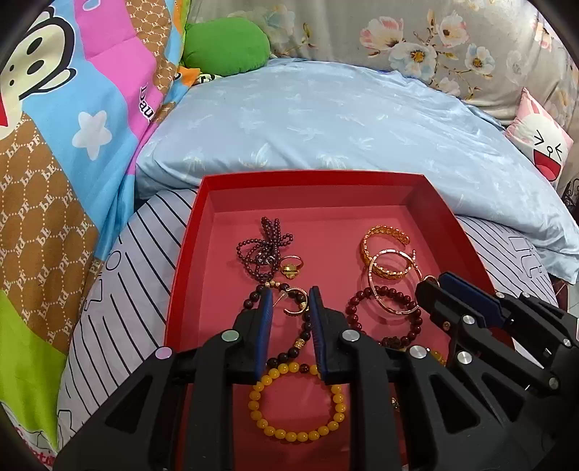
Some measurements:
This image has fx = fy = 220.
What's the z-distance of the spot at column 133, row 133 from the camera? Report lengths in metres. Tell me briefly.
The distance from the camera to the spot at column 133, row 133 is 0.241 metres.
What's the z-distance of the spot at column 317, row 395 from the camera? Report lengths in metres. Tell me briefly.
The distance from the camera to the spot at column 317, row 395 is 0.125 metres.
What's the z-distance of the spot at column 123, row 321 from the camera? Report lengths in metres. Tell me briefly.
The distance from the camera to the spot at column 123, row 321 is 0.148 metres.
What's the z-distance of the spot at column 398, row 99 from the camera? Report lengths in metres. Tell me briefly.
The distance from the camera to the spot at column 398, row 99 is 0.488 metres.
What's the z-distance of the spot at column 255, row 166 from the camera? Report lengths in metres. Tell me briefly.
The distance from the camera to the spot at column 255, row 166 is 0.239 metres.
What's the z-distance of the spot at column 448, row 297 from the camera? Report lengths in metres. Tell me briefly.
The distance from the camera to the spot at column 448, row 297 is 0.098 metres.
